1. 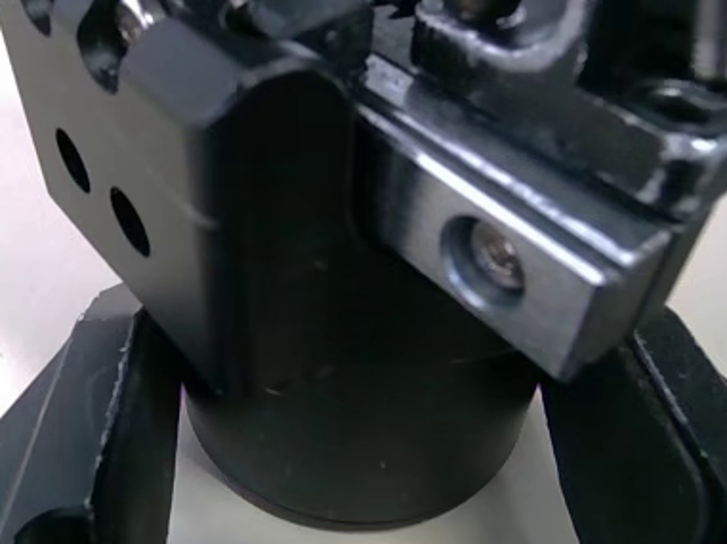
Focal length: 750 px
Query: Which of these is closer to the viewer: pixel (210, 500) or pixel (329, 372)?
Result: pixel (329, 372)
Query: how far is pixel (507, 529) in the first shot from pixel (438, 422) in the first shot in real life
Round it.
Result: 3 cm
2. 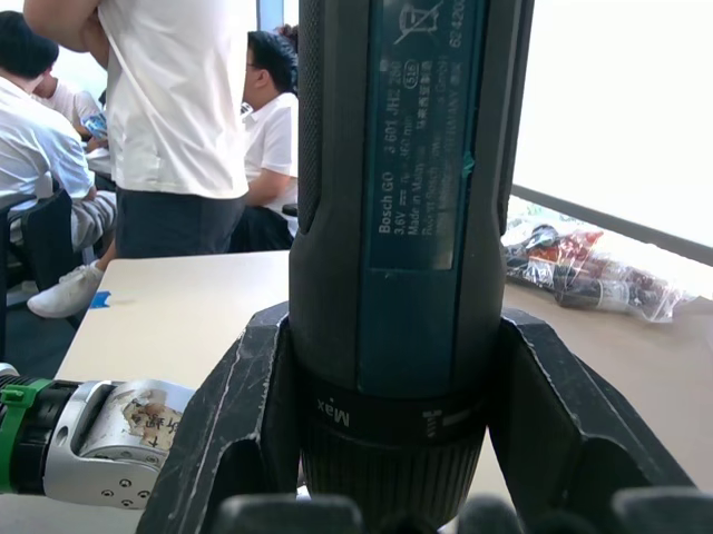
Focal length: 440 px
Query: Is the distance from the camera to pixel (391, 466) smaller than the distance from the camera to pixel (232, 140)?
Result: yes
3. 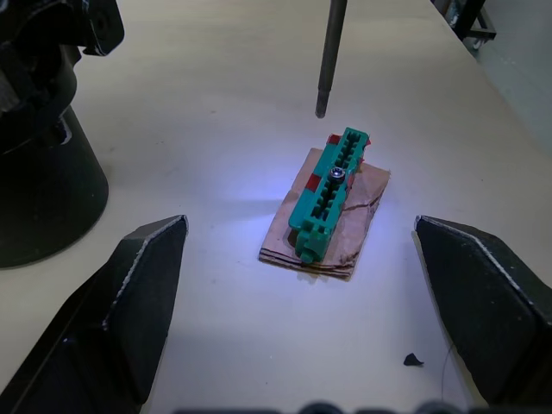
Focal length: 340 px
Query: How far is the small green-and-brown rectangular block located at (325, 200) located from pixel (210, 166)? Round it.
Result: 5 cm
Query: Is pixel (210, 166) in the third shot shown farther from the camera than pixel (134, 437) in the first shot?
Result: yes
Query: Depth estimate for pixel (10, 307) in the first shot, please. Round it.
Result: 11 cm
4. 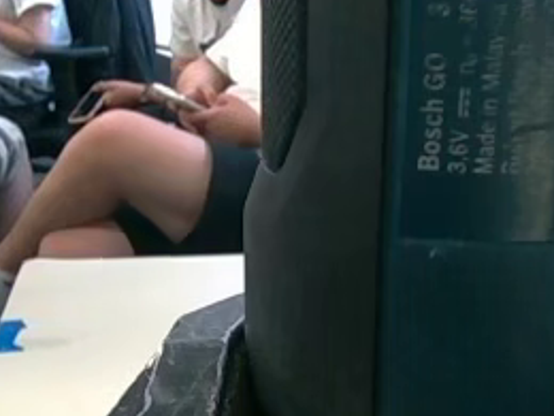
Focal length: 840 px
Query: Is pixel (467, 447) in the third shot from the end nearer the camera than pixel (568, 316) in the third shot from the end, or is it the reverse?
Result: pixel (467, 447) in the third shot from the end
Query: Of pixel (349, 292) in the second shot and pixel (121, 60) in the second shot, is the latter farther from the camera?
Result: yes
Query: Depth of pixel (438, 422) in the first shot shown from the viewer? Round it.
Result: 8 cm
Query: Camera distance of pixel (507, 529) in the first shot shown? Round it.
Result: 10 cm
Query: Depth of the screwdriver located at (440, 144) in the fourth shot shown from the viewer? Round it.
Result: 6 cm
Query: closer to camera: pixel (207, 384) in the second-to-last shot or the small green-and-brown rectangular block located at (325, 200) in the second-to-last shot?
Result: pixel (207, 384) in the second-to-last shot
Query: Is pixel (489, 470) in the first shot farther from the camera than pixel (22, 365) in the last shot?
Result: no
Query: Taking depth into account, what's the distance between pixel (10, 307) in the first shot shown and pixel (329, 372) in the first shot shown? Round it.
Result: 6 cm
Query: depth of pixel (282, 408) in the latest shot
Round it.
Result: 7 cm
